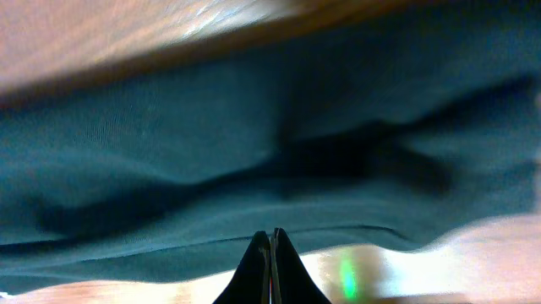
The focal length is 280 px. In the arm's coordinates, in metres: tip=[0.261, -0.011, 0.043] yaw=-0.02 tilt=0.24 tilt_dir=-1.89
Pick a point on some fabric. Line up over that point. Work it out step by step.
Fabric: at (348, 135)
Going straight down, the gripper lands at: (275, 159)
Gap right in the picture ≈ 0.034 m
Gap up in the picture ≈ 0.015 m
Picture right, in the arm's axes = (cos(yaw), sin(yaw)) = (cos(-0.02), sin(-0.02)) = (1.000, -0.020)
Picture up, in the arm's axes = (-sin(yaw), cos(yaw)) = (0.020, 1.000)
Move = gap right × picture right + gap up × picture up = 0.034 × (1.000, -0.020) + 0.015 × (0.020, 1.000) = (0.034, 0.014) m
New position = tip + move = (0.261, -0.011) + (0.034, 0.014) = (0.295, 0.003) m
Distance to move = √(0.034² + 0.014²) = 0.037 m
Lined up to begin with (within 0.02 m)? 0.037 ≥ 0.02, so no
